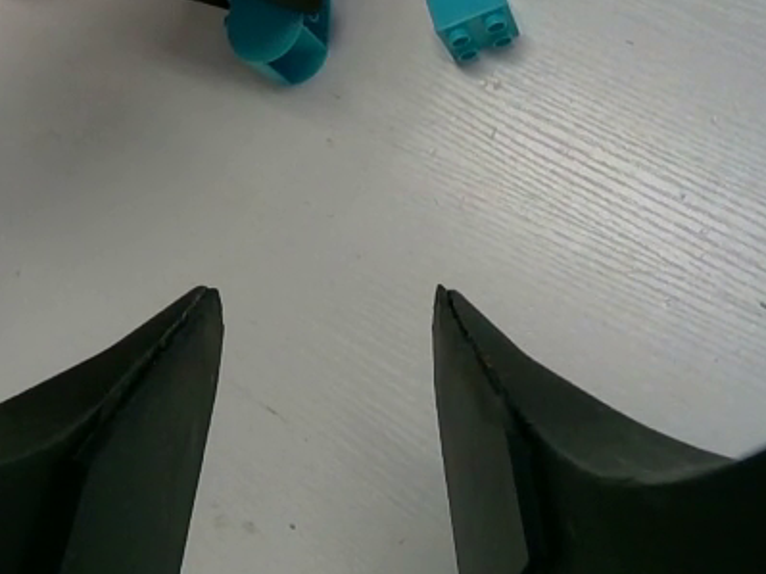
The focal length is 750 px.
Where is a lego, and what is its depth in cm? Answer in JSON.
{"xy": [469, 10], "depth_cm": 31.0}
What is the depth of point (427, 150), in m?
0.34
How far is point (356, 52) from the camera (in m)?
0.36
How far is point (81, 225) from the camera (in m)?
0.40
